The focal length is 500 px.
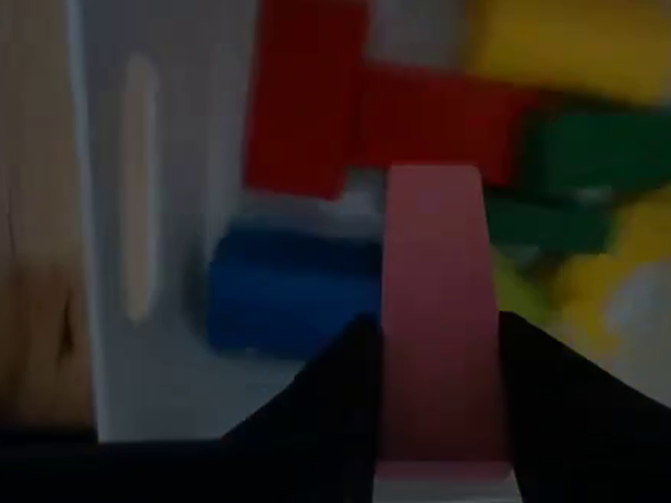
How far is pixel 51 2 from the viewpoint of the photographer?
157mm

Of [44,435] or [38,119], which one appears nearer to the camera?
[38,119]

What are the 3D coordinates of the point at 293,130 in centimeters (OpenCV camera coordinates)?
(-1.2, -3.5, 14.5)

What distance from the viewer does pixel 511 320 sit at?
94 millimetres

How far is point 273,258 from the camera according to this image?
0.540 feet

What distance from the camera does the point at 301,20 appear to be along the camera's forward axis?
5.37 inches

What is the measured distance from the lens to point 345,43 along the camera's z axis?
0.453 feet

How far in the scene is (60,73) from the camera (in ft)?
0.54

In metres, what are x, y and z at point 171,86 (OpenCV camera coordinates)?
(-0.053, -0.054, 0.167)

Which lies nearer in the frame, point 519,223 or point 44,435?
point 519,223

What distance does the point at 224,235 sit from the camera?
0.580ft

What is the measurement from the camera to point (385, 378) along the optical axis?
3.41 inches

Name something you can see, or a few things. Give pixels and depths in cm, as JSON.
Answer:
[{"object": "pink bar", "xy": [438, 305], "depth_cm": 9.5}]

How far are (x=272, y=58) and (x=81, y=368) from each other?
0.15 m

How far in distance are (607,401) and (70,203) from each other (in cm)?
17.9

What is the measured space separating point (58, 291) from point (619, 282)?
21.0 cm

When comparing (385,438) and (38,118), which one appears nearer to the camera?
(385,438)

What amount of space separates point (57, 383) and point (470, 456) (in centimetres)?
18.9
